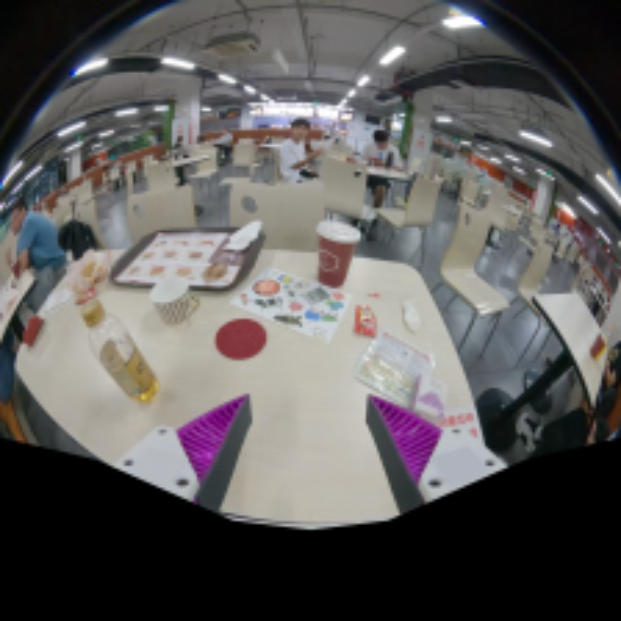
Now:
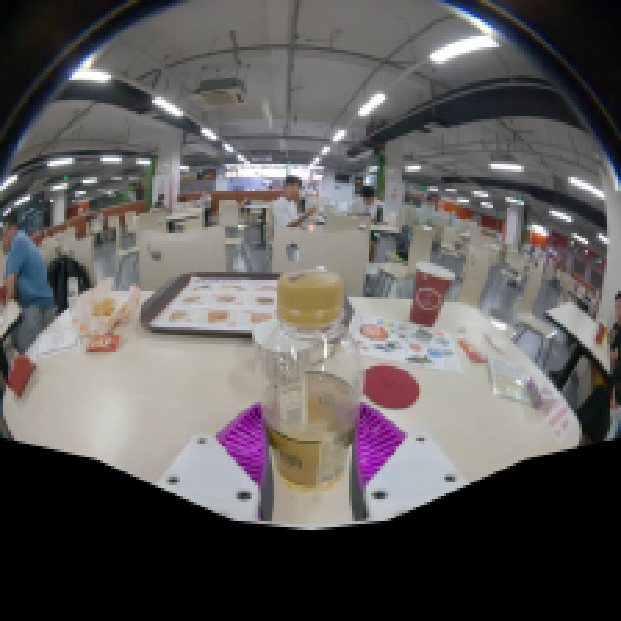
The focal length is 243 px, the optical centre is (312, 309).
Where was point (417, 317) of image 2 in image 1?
[321, 276]
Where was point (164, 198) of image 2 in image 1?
[184, 139]
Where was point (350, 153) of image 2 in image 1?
[379, 98]
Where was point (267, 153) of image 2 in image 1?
[292, 93]
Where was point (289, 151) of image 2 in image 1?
[316, 91]
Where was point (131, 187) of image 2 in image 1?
[151, 131]
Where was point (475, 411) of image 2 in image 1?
[306, 386]
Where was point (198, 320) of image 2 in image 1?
[144, 274]
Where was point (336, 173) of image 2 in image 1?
[366, 114]
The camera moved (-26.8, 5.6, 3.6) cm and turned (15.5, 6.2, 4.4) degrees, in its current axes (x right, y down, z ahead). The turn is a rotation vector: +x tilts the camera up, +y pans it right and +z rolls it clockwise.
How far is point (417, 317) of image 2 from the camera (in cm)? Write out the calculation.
Match in image 1: (321, 276)
Lens distortion: too large to triangulate
Depth by eye ~ 49.0 cm
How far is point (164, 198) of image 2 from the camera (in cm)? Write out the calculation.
Match in image 1: (184, 139)
Lens distortion: too large to triangulate
Depth by eye ~ 511.7 cm
